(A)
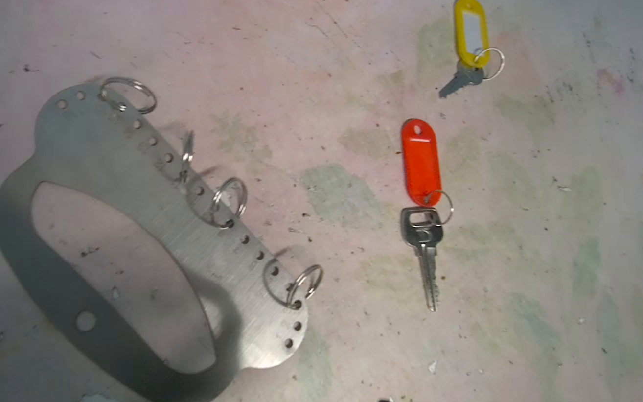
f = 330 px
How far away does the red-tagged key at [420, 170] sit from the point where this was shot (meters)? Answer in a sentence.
It's 0.201 m away.
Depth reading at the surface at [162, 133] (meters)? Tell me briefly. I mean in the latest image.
0.146 m.
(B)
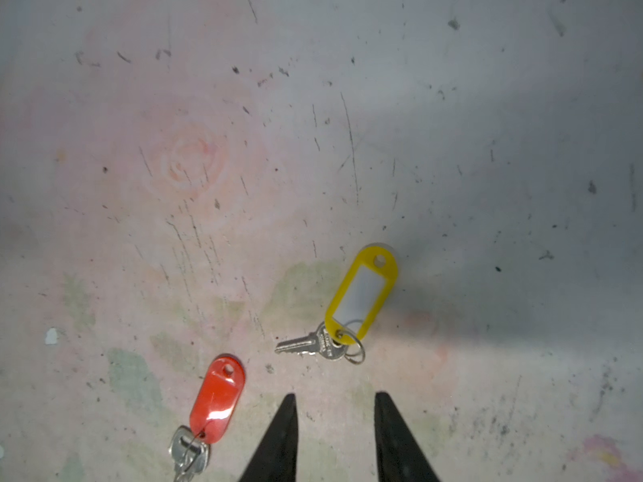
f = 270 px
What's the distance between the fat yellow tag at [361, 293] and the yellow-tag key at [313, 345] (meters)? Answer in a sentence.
I'd say 0.037 m.
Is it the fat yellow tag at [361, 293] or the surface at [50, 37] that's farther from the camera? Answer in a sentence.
The surface at [50, 37] is farther.
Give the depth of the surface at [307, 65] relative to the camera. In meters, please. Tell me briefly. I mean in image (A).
Maybe 0.188 m.
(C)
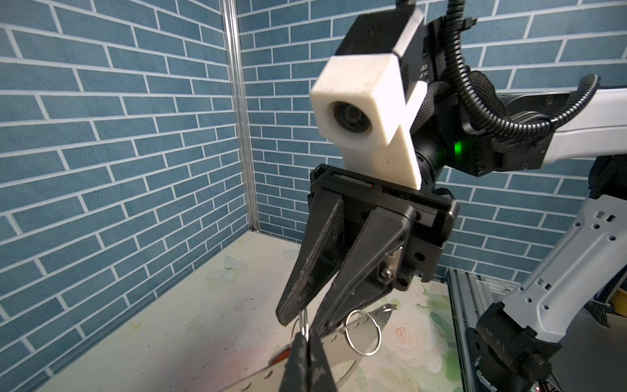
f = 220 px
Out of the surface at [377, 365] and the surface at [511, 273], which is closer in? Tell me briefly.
The surface at [377, 365], by the look of it.
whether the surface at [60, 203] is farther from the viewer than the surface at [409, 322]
no
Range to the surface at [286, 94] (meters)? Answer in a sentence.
It's about 0.695 m away.
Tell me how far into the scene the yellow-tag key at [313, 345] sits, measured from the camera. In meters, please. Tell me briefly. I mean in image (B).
Maybe 0.141 m.
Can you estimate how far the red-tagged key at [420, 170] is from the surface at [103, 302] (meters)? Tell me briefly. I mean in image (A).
approx 0.173 m
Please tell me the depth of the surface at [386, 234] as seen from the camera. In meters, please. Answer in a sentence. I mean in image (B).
I'd say 0.132 m.
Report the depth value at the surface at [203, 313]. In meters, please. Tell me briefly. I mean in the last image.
Around 0.552 m.
